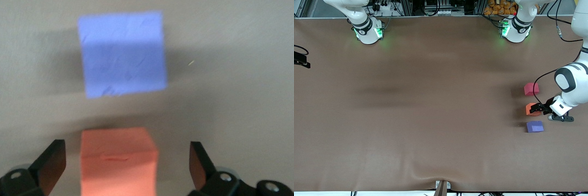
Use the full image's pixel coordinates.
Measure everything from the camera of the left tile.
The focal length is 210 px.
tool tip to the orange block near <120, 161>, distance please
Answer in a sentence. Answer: The orange block near <120, 161> sits 0.9cm from the gripper's fingertips.
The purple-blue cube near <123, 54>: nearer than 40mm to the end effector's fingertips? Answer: no
